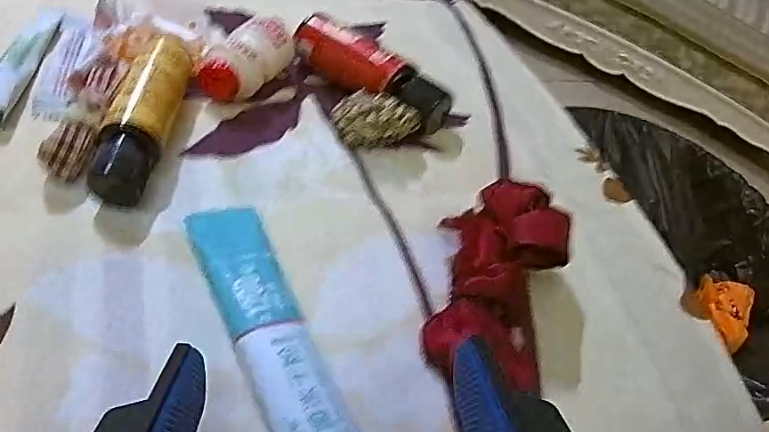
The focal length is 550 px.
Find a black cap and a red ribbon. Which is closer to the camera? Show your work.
Black cap: at (125, 157), depth ≈ 16.5 cm
Red ribbon: at (516, 234), depth ≈ 14.3 cm
Compare the depths: 14.3 < 16.5
Answer: red ribbon
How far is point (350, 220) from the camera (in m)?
0.178
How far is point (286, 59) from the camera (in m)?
0.217
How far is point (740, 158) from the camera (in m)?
1.359
